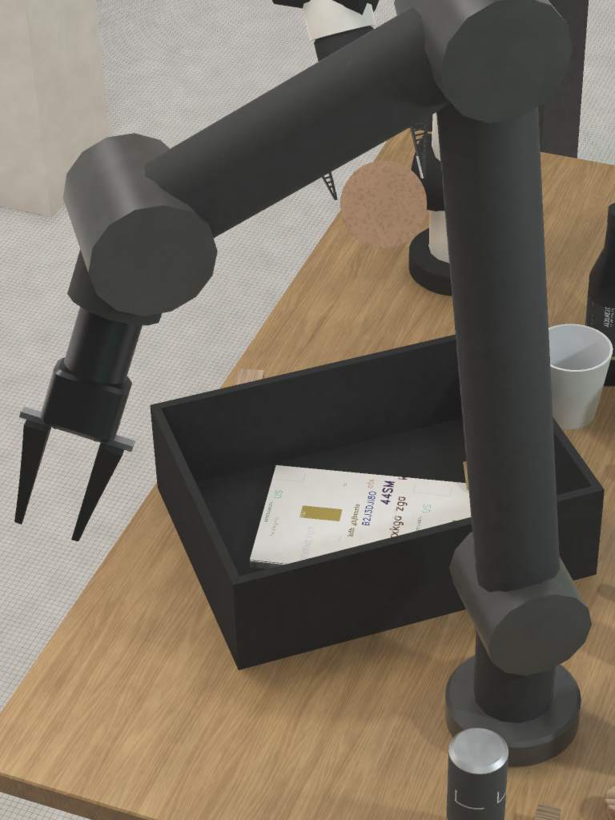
Measure the straight-line distance from the book at (347, 512) to point (499, 556). about 0.43 metres
please estimate depth for the book at (347, 512) about 2.19 metres
What's the straight distance from the coaster at (383, 204) over to the cup at (577, 372)? about 0.30 metres
